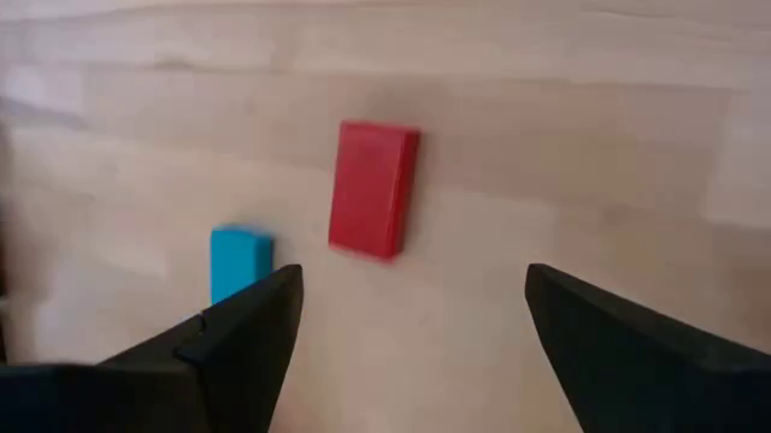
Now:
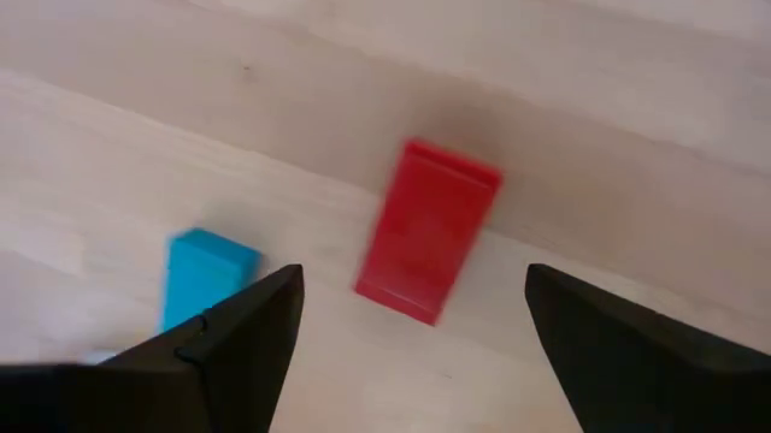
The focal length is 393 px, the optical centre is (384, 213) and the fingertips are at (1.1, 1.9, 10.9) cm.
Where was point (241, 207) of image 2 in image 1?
[256, 202]
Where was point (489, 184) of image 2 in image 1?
[404, 141]
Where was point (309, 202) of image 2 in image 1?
[298, 189]
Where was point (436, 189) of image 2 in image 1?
[365, 152]
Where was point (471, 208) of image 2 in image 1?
[392, 161]
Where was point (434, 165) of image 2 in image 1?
[361, 135]
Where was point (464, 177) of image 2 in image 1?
[383, 139]
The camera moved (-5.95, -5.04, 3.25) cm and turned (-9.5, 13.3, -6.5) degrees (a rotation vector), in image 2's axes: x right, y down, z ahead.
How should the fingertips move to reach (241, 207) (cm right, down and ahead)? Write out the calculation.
Match in image 1: (256, 202)
Lens distortion: small
Corrected for the turn = (256, 202) rotated by (9.5, -13.3, 6.5) degrees = (147, 108)
Shift in y = 108 - 207 = -99 px
Pixels from centre = 108 - 213 = -105 px
Depth = (focal length × move down - pixels from centre × move ahead) / shift = (393 × (-5.04) - (-105) × 3.25) / (-99) = (-1980.72 - (-341.25)) / (-99) = -1639.47 / (-99) = 16.6 cm
Right of the camera = (x - centre x) × depth / focal length = (241 - 384) × 16.6 / 393 = -6.0 cm
Down from the camera = (y - centre y) × depth / focal length = (207 - 213) × 16.6 / 393 = -0.3 cm
From the fingertips = (right, down, depth) - fingertips = (-6.0, -0.3, 16.6) - (1.1, 1.9, 10.9) = (-7.1, -2.2, 5.7) cm
Would the fingertips close on that exact spot? no
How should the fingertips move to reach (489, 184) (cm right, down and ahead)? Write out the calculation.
Match in image 1: (404, 141)
Lens distortion: small
Corrected for the turn = (404, 141) rotated by (9.5, -13.3, 6.5) degrees = (323, 67)
Shift in x = 323 - 489 = -166 px
Pixels from centre = 323 - 384 = -61 px
Depth = (focal length × move right - pixels from centre × move ahead) / shift = (393 × (-5.95) - (-61) × 3.25) / (-166) = (-2338.35 - (-198.25)) / (-166) = -2140.1 / (-166) = 12.9 cm
Right of the camera = (x - centre x) × depth / focal length = (489 - 384) × 12.9 / 393 = 3.4 cm
Down from the camera = (y - centre y) × depth / focal length = (184 - 213) × 12.9 / 393 = -1.0 cm
From the fingertips = (right, down, depth) - fingertips = (3.4, -1.0, 12.9) - (1.1, 1.9, 10.9) = (2.3, -2.9, 2.0) cm
Would the fingertips close on that exact spot? no
